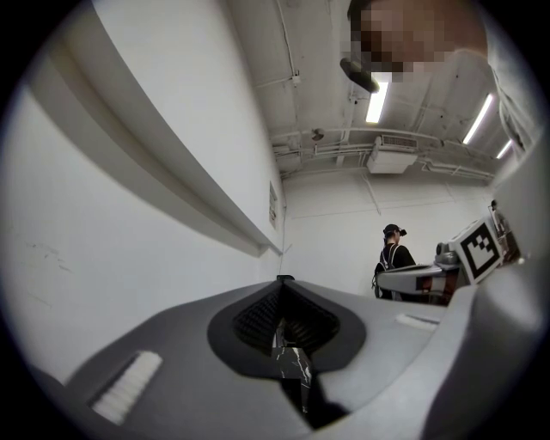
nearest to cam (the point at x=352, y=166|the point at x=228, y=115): The point at x=228, y=115.
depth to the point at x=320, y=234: 2.0 m.
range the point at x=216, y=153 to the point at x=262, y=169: 0.8 m.
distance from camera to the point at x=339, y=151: 2.0 m.
